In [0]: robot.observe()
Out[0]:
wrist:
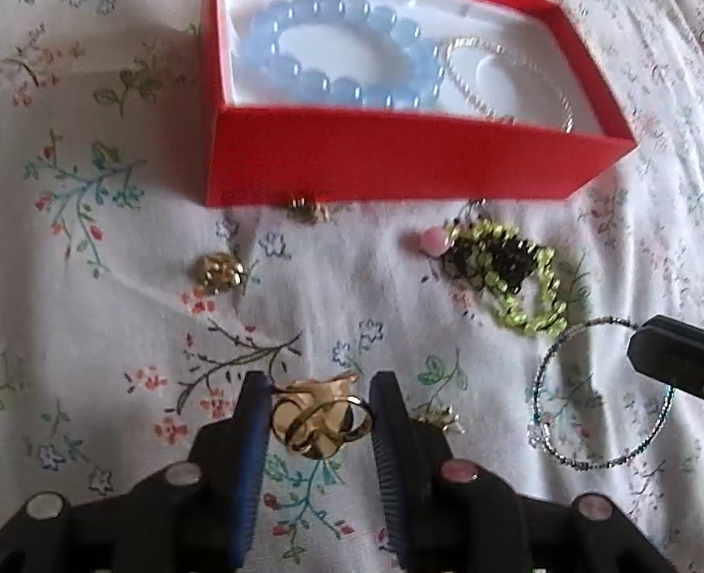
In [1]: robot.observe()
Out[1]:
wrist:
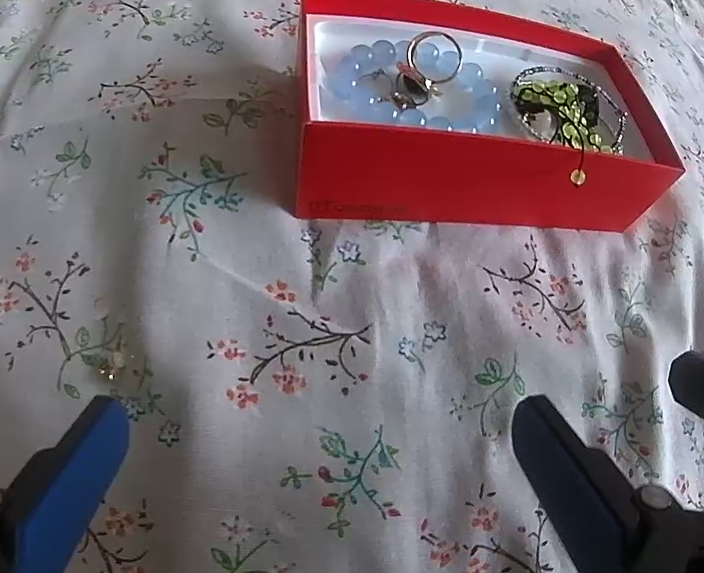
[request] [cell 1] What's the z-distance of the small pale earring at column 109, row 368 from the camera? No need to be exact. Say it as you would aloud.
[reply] one hundred fifty-one millimetres
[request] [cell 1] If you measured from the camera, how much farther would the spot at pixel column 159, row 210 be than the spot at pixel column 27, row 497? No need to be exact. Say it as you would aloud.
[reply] one hundred fourteen millimetres
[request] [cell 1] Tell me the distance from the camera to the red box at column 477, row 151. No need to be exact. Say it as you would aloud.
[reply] one hundred fifty-nine millimetres
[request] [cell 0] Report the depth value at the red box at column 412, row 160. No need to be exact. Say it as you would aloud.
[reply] one hundred fifty-three millimetres
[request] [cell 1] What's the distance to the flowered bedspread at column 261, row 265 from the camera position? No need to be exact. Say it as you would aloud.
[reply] one hundred seventy-seven millimetres
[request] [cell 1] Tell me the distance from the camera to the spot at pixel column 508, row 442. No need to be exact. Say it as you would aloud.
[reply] one hundred sixty-six millimetres
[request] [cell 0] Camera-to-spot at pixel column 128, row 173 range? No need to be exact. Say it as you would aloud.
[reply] one hundred forty-six millimetres
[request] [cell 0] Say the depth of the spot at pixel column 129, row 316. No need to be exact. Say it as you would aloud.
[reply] one hundred thirty-six millimetres
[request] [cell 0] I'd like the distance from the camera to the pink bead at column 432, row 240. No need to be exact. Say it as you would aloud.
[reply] one hundred eighty-one millimetres
